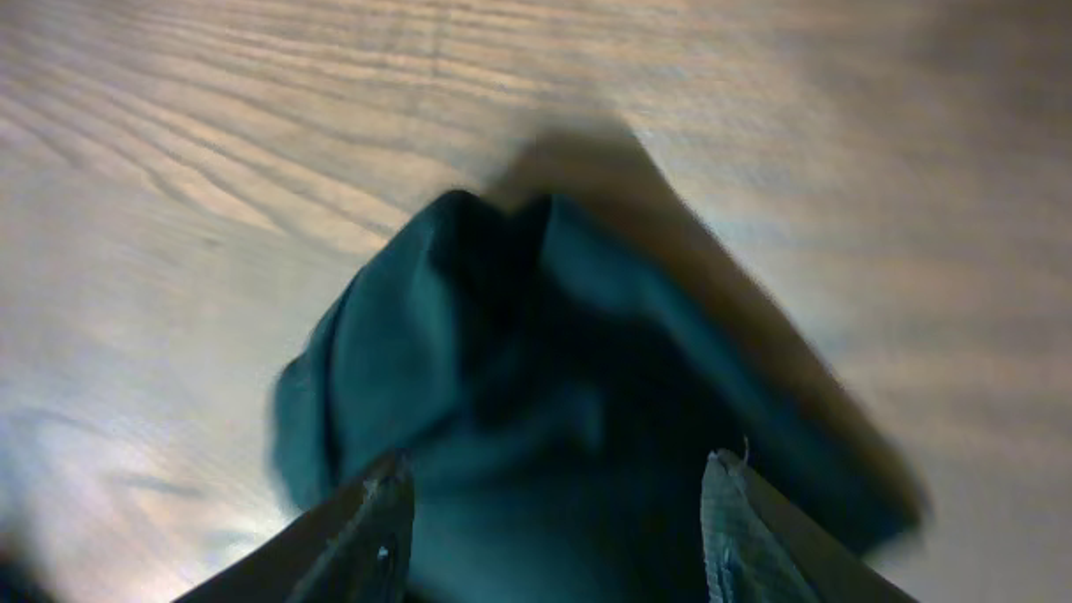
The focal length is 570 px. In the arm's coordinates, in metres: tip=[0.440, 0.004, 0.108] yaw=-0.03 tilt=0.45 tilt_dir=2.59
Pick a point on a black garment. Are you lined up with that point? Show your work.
Black garment: at (515, 357)
Spot straight below the gripper: (683, 325)
Offset right in the image: about -0.048 m
Offset up in the image: about -0.008 m
Image right, in the arm's axes = (cos(yaw), sin(yaw)) = (cos(-0.03), sin(-0.03)) = (1.000, -0.030)
Image up, in the arm's axes = (-sin(yaw), cos(yaw)) = (0.030, 1.000)
Move = offset right * image right + offset up * image up = -0.048 * (1.000, -0.030) + (-0.008) * (0.030, 1.000) = (-0.048, -0.007) m
Goal = tip + move = (0.440, 0.004) + (-0.048, -0.007) = (0.392, -0.003) m
Length of the move = sqrt((-0.048)^2 + (-0.007)^2) = 0.049 m
Lined up (within 0.02 m)? 0.049 >= 0.02, so no
